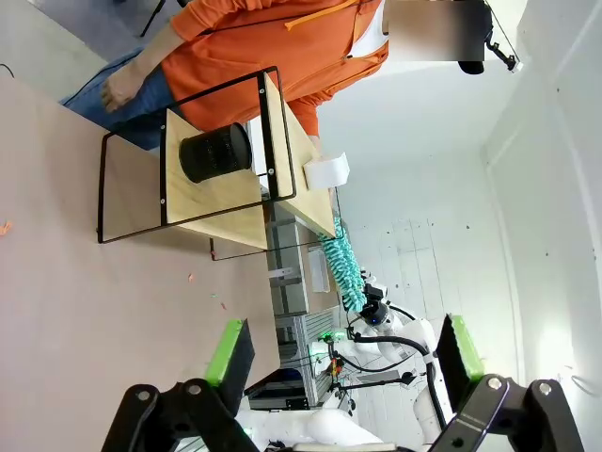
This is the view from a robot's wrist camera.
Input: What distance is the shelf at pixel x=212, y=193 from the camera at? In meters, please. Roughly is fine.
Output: ~0.62 m
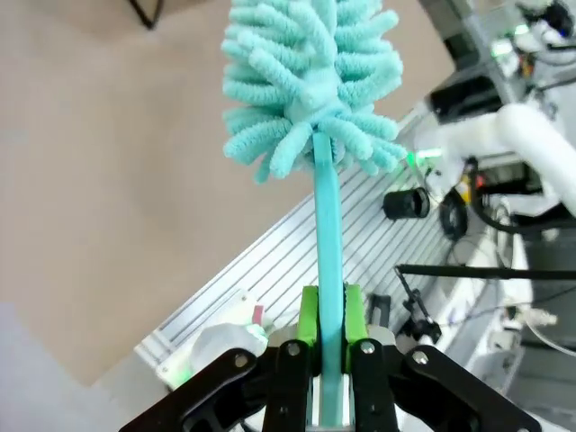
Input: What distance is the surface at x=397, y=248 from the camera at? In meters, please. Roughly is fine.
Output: ~0.87 m
